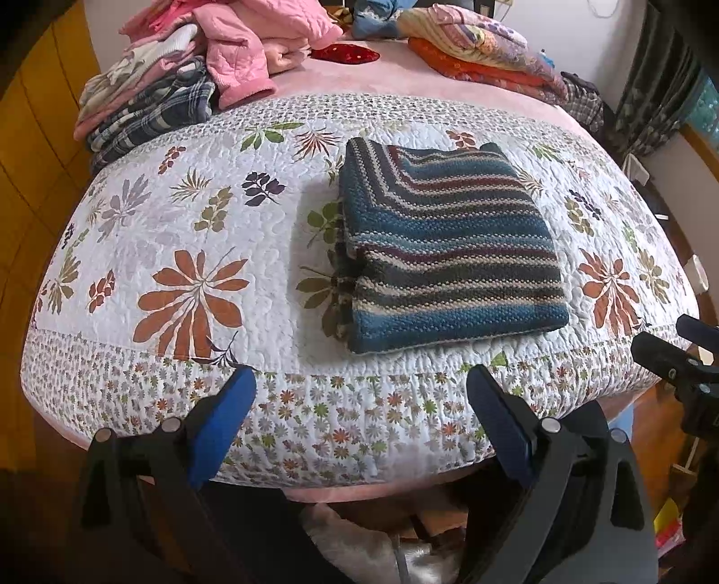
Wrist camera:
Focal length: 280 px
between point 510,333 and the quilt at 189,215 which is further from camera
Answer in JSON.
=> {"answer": "quilt at 189,215"}
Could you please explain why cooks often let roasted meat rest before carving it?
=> Resting lets the juices settle back through the meat, so less is lost when it is carved.
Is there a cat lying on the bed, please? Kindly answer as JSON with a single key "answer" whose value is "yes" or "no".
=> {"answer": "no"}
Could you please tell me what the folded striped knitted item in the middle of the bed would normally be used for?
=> It would normally be used to keep someone warm.
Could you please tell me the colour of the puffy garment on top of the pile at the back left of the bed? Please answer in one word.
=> Pink
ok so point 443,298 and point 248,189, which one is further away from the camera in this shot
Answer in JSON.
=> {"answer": "point 248,189"}
